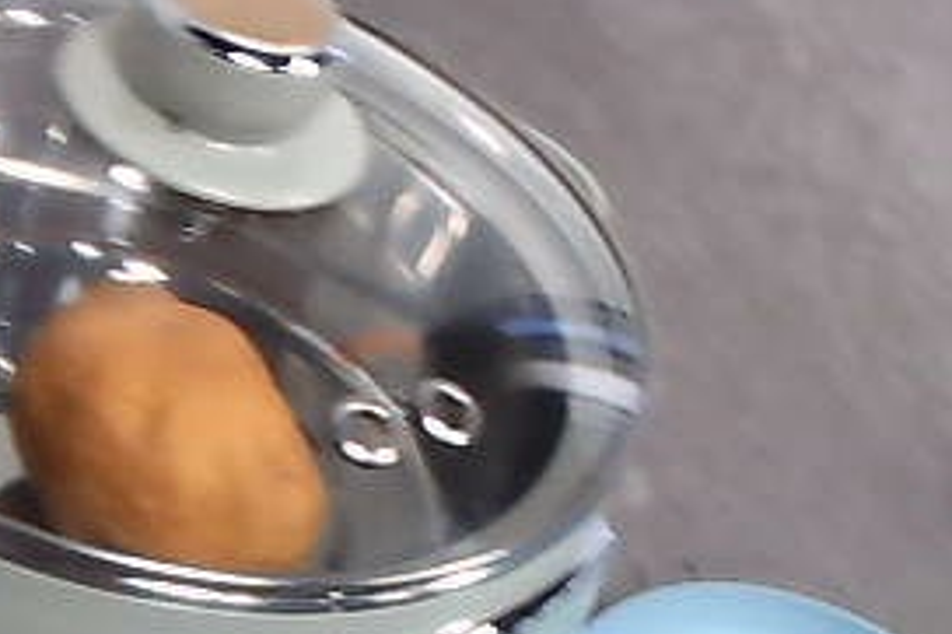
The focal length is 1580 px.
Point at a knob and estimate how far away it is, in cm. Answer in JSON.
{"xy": [243, 33], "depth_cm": 33.2}
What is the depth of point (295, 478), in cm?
38.8
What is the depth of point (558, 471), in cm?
38.5
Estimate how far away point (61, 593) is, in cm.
29.6
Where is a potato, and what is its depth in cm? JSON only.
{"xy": [169, 425], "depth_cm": 37.1}
